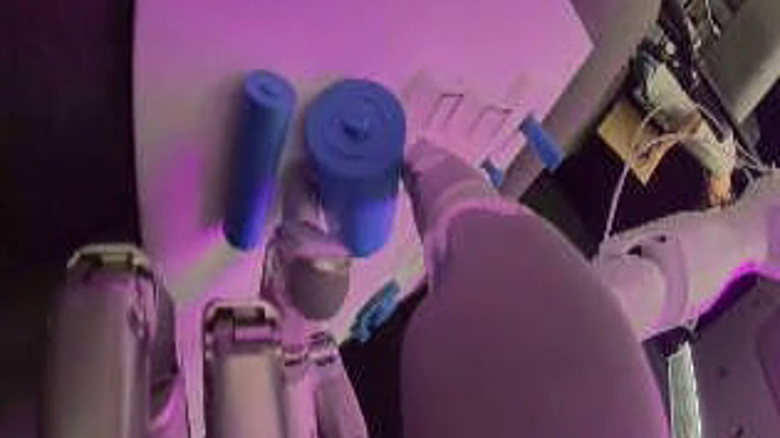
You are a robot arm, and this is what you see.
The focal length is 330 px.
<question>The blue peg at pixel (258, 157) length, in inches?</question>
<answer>1.8 in.</answer>
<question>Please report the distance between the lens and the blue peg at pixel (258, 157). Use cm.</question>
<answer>8.6 cm.</answer>
